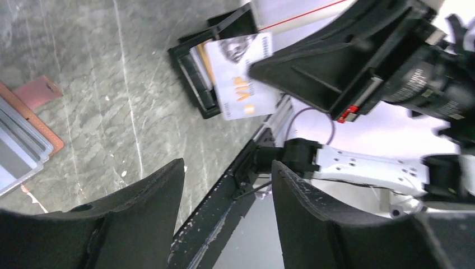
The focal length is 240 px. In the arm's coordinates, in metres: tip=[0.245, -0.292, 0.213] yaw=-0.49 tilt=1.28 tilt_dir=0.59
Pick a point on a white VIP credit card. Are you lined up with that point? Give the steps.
White VIP credit card: pixel (248, 100)
Spot straight below the gripper: (75, 162)
Offset right in the picture ≈ 0.066 m
Offset up in the picture ≈ 0.058 m
Picture right, in the arm's axes = (cos(yaw), sin(yaw)) = (cos(-0.49), sin(-0.49)) = (0.882, -0.471)
Picture up, in the arm's axes = (-sin(yaw), cos(yaw)) = (0.471, 0.882)
Move = offset right · picture right + offset up · picture up = 0.066 · (0.882, -0.471) + 0.058 · (0.471, 0.882) = (0.086, 0.020) m
Target = tip + move = (0.245, -0.292) + (0.086, 0.020) = (0.331, -0.272) m
Distance to move = √(0.086² + 0.020²) = 0.088 m
Lined up (within 0.02 m)? 0.088 ≥ 0.02, so no
